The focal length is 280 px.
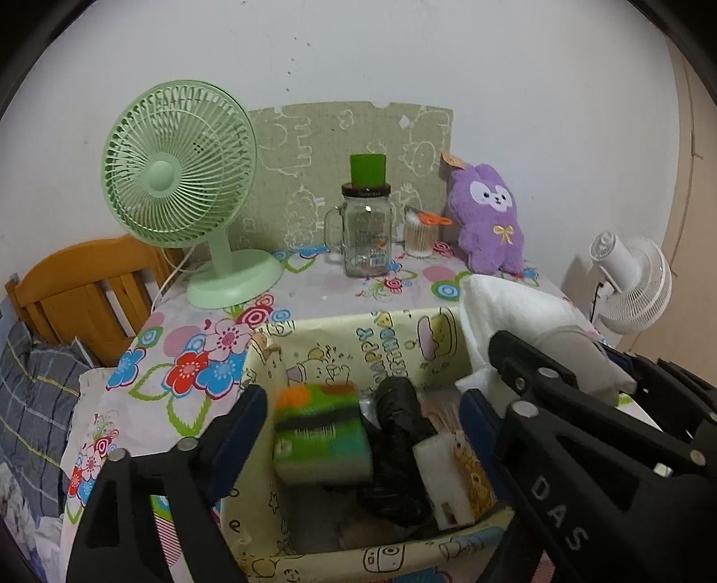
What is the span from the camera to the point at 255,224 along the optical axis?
0.486m

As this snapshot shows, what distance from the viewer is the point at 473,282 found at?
13.8 centimetres

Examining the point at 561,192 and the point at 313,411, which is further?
the point at 561,192

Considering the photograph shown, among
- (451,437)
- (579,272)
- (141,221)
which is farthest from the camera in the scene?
(579,272)

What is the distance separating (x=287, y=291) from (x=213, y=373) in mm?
171

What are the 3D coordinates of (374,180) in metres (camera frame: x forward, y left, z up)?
(0.348, -0.017, 0.182)

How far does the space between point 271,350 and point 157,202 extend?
0.230m

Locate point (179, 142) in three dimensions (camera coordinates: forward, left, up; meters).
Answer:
(0.198, 0.190, 0.177)

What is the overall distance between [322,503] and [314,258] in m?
0.406

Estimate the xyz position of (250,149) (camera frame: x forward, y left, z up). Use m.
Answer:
(0.247, 0.122, 0.181)

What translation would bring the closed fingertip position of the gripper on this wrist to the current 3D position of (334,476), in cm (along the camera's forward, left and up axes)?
(0.0, 1.4, -5.3)

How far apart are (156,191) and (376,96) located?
0.382m

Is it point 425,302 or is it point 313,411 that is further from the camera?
point 425,302

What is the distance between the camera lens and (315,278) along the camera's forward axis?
0.428 metres

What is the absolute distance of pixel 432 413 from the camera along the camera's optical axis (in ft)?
0.688

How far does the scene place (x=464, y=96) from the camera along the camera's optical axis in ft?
1.228

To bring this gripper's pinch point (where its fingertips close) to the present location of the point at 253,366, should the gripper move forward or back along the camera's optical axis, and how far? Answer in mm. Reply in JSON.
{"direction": "forward", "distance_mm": 22}

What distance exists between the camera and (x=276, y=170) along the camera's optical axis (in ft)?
1.416

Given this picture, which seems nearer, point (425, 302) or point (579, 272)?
point (425, 302)

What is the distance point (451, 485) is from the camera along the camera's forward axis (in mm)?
113

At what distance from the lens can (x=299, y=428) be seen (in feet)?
0.501

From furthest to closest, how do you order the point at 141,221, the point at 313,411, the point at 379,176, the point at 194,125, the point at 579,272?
the point at 579,272, the point at 379,176, the point at 141,221, the point at 194,125, the point at 313,411

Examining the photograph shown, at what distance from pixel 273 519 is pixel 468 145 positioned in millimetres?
601

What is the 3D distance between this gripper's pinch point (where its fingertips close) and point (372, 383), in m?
0.086

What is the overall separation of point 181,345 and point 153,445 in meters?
0.150

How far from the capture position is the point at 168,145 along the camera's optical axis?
0.195 m

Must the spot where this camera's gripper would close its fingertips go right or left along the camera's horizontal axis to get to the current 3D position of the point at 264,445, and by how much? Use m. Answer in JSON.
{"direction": "left", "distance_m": 0.054}
